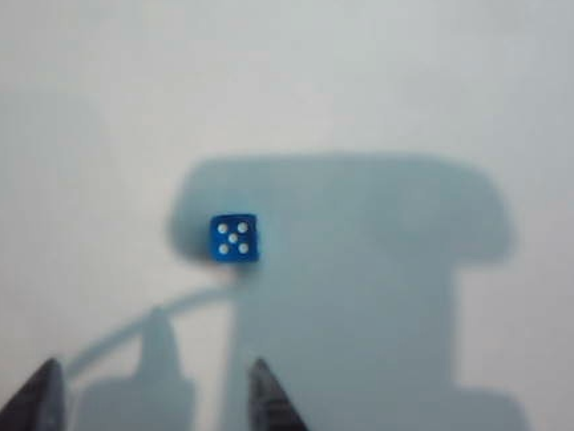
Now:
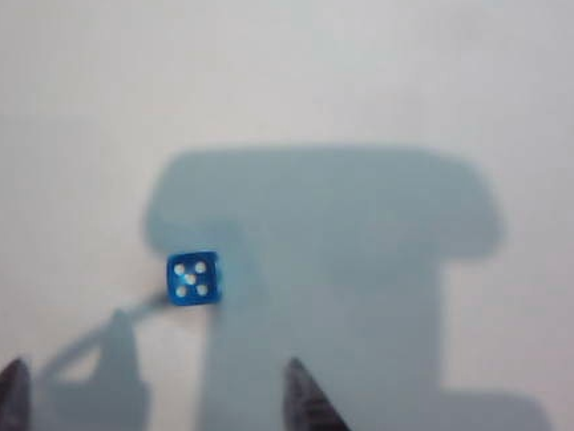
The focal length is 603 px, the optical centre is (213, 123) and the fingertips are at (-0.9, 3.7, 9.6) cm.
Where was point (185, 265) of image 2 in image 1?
[228, 224]
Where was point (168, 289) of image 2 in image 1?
[210, 248]
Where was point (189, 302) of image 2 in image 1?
[231, 259]
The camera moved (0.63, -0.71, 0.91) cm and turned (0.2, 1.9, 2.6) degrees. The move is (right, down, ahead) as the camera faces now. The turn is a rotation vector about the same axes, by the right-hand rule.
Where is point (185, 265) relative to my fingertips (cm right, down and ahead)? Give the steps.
Same point in image 1: (228, 224)
Lens distortion: small
Without the rotation = (228, 224) rotated by (-0.2, -1.9, -2.6) degrees = (213, 226)
Parallax in y = 226 - 265 = -39 px
Pixels from centre = 226 - 123 = 103 px
Depth = (focal length · move down - pixels from centre · move ahead) / parallax = (603 · (-0.71) - 103 · 0.91) / (-39) = (-428.13 - 93.73) / (-39) = -521.86 / (-39) = 13.4 cm
Right of the camera = (x - centre x) · depth / focal length = (185 - 213) · 13.4 / 603 = -0.6 cm
Down from the camera = (y - centre y) · depth / focal length = (265 - 123) · 13.4 / 603 = 3.2 cm
Offset = (right, down, depth) - fingertips = (-0.6, 3.2, 13.4) - (-0.9, 3.7, 9.6) = (0.3, -0.5, 3.8) cm
Would the fingertips close on that exact spot? no
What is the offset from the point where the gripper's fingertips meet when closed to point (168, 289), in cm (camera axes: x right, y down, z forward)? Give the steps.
Same point in image 1: (210, 248)
Lens distortion: small
Without the rotation = (210, 248) rotated by (-0.2, -1.9, -2.6) degrees = (196, 251)
Parallax in y = 251 - 289 = -38 px
Pixels from centre = 251 - 123 = 128 px
Depth = (focal length · move down - pixels from centre · move ahead) / parallax = (603 · (-0.71) - 128 · 0.91) / (-38) = (-428.13 - 116.48) / (-38) = -544.61 / (-38) = 14.3 cm
Right of the camera = (x - centre x) · depth / focal length = (168 - 213) · 14.3 / 603 = -1.1 cm
Down from the camera = (y - centre y) · depth / focal length = (289 - 123) · 14.3 / 603 = 3.9 cm
Offset = (right, down, depth) - fingertips = (-1.1, 3.9, 14.3) - (-0.9, 3.7, 9.6) = (-0.2, 0.2, 4.7) cm
Would the fingertips close on that exact spot? no
